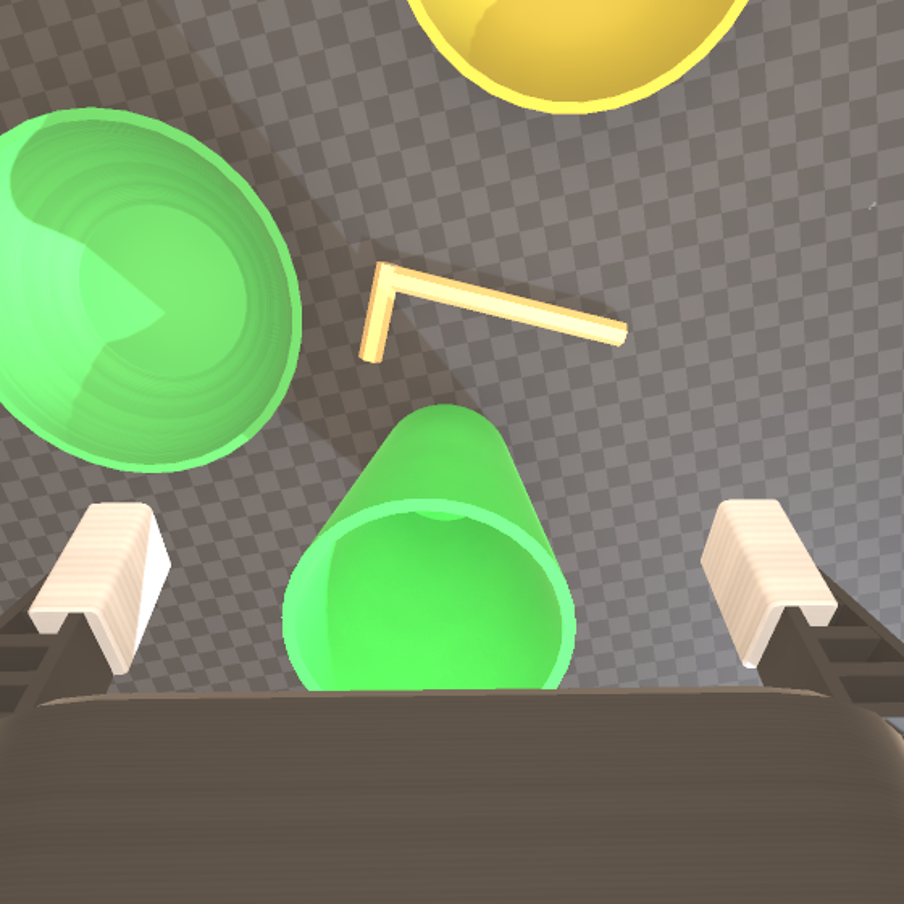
Can you confirm the hex key lies to the right of the end effector? True or false?
True

Left or right of the gripper: the spot at pixel (744, 92)?
right

Lateral offset, tool tip to the cup? Answer in inches. Digits only. Count right as positive.
-0.1

How far sideways must you move the gripper to be aligned with the bowl at (139, 292)? Answer in inches. Digits only. Count right as positive.
-4.0

remaining end effector advance to the bowl at (139, 292)? Answer in inches. Digits only.
5.2

What is the distance that the fingertips are from the spot at pixel (83, 414)? Answer in inches. Digits only.
6.5

Find the left/right offset of the spot at pixel (520, 451) relative to the tips of the gripper. Answer in inches. Digits only. Positive means right.
+1.2

